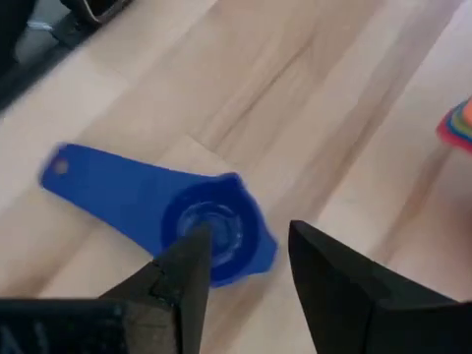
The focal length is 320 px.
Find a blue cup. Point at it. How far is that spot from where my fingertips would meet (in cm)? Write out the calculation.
Where the fingertips would meet: pixel (249, 235), depth ≈ 10.9 cm
Blue cup: pixel (156, 212), depth ≈ 15.7 cm
Forward = object depth - fingertip depth = 15.7 - 10.9 = 4.8 cm
Right of the fingertips ≈ -4.1 cm
Down from the fingertips ≈ -0.3 cm
Straight-line distance = √(forward² + right² + down²) = √(4.8² + (-4.1)² + (-0.3)²) = 6.3 cm
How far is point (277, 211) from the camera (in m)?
0.184
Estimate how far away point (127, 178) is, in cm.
16.4
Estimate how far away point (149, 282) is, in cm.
6.4
